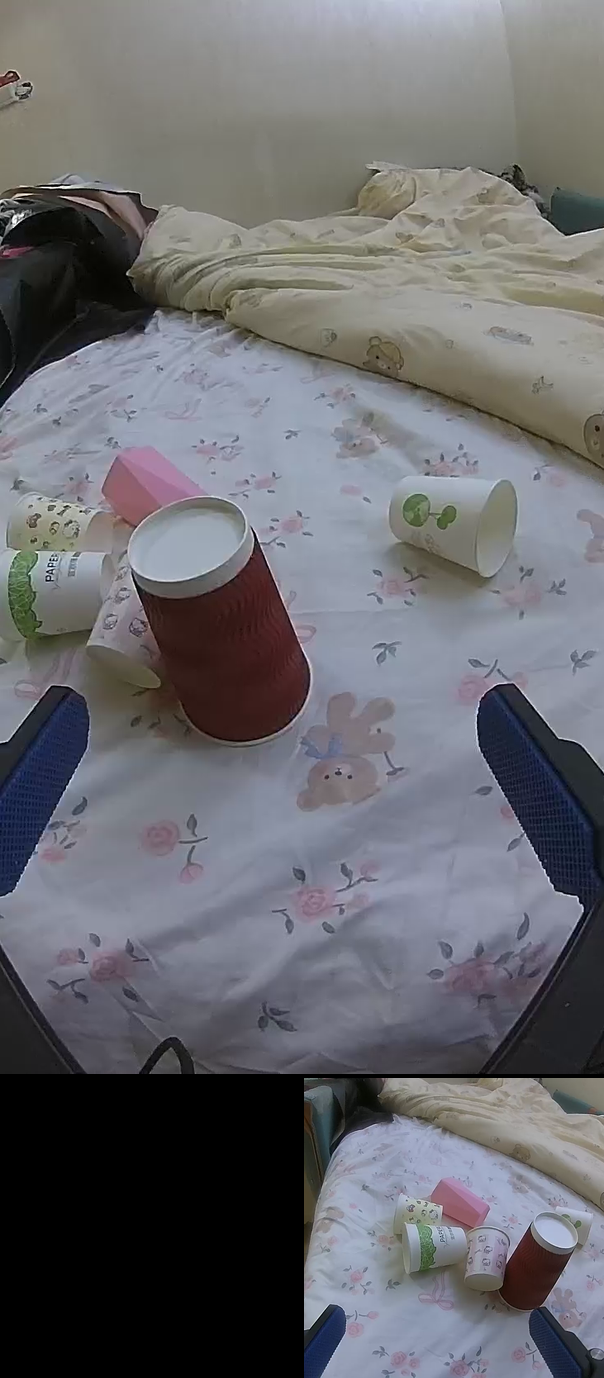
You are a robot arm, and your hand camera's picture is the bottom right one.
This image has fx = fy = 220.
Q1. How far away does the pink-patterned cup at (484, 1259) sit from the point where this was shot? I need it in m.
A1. The pink-patterned cup at (484, 1259) sits about 0.273 m away.

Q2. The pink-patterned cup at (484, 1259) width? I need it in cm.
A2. The pink-patterned cup at (484, 1259): about 5.4 cm.

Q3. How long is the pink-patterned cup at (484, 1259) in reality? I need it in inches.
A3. It measures roughly 3.6 in.

